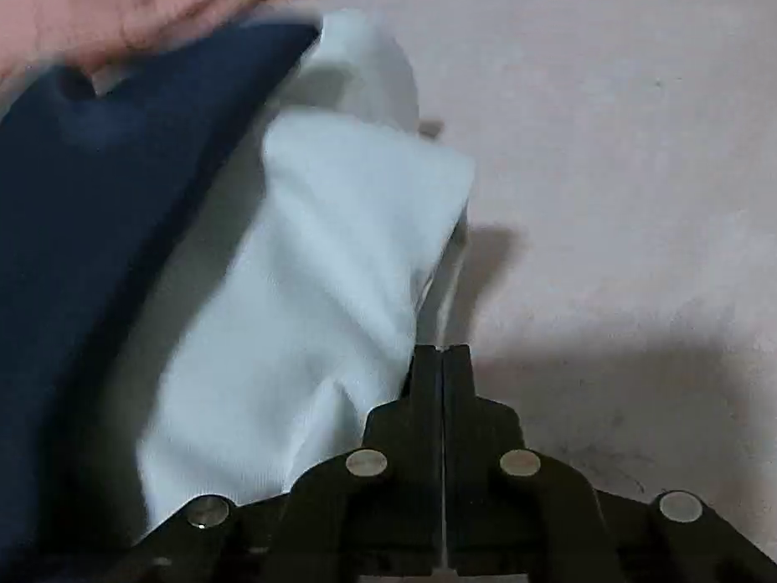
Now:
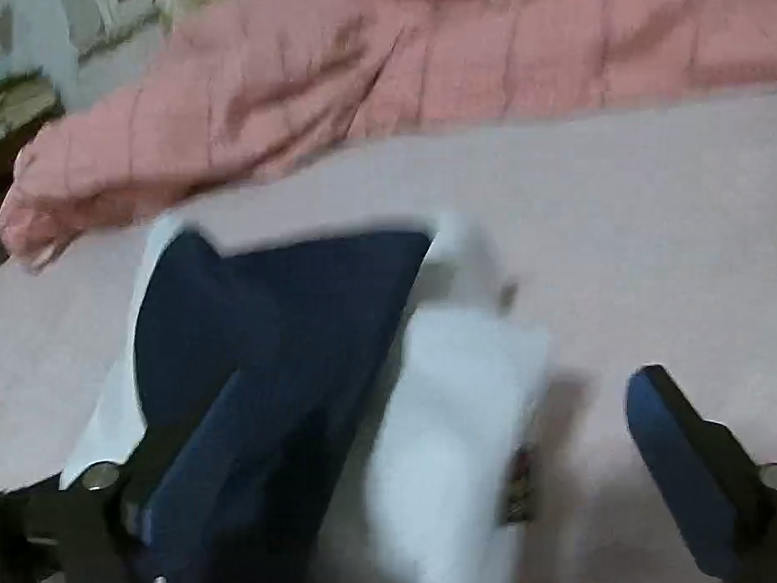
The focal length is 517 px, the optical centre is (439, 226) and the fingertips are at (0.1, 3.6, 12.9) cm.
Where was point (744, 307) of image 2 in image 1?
[719, 157]
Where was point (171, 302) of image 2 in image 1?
[14, 136]
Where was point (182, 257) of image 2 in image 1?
[42, 91]
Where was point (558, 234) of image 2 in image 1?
[495, 77]
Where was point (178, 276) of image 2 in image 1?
[31, 110]
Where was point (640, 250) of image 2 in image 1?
[592, 94]
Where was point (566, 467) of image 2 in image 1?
[498, 332]
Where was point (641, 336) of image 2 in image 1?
[594, 181]
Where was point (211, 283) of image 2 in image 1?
[63, 107]
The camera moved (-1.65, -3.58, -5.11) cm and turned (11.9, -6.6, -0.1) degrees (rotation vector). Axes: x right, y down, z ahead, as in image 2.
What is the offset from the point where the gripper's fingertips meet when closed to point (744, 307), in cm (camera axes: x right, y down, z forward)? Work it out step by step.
Same point in image 1: (719, 157)
Lens distortion: too large to triangulate
Depth by eye: about 25.3 cm
Right of the camera: about 17.3 cm
Down from the camera: about 4.6 cm
From the fingertips = (right, down, depth) - fingertips = (17.3, 4.6, 25.3) - (0.1, 3.6, 12.9) = (17.2, 1.0, 12.4) cm
Between the fingers? no
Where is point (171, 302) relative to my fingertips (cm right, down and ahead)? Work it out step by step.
Same point in image 1: (14, 136)
Lens distortion: too large to triangulate
Depth by eye: about 21.0 cm
Right of the camera: about -12.2 cm
Down from the camera: about 3.4 cm
From the fingertips = (right, down, depth) - fingertips = (-12.2, 3.4, 21.0) - (0.1, 3.6, 12.9) = (-12.3, -0.2, 8.1) cm
Between the fingers? no
